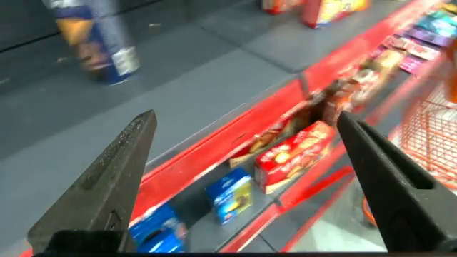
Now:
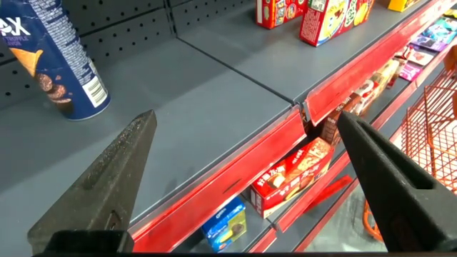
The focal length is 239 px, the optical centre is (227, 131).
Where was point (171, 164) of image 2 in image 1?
[189, 119]
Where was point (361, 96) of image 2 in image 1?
[361, 83]
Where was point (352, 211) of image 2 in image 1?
[352, 200]
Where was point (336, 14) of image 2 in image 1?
[334, 0]
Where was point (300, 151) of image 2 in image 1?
[301, 132]
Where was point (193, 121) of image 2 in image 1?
[206, 87]
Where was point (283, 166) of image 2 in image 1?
[284, 145]
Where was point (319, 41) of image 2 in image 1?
[318, 24]
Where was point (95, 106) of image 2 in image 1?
[121, 73]
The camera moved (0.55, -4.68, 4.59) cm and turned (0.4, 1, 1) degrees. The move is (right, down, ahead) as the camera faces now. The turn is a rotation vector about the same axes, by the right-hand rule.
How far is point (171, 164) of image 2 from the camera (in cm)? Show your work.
Match in image 1: (189, 119)
Lens distortion: small
With the camera's turn undone = (189, 119) rotated by (-0.4, -1, -1) degrees = (185, 121)
Disparity in y = 121 - 164 = -43 px
Pixels from centre = 121 - 131 = -10 px
Depth = (focal length * move down - pixels from centre * move ahead) / disparity = (239 * (-4.68) - (-10) * 4.59) / (-43) = (-1118.52 - (-45.9)) / (-43) = -1072.62 / (-43) = 24.9 cm
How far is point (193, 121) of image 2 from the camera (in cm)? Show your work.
Match in image 1: (206, 87)
Lens distortion: small
With the camera's turn undone = (206, 87) rotated by (-0.4, -1, -1) degrees = (201, 89)
Disparity in y = 89 - 121 = -32 px
Pixels from centre = 89 - 131 = -42 px
Depth = (focal length * move down - pixels from centre * move ahead) / disparity = (239 * (-4.68) - (-42) * 4.59) / (-32) = (-1118.52 - (-192.78)) / (-32) = -925.74 / (-32) = 28.9 cm
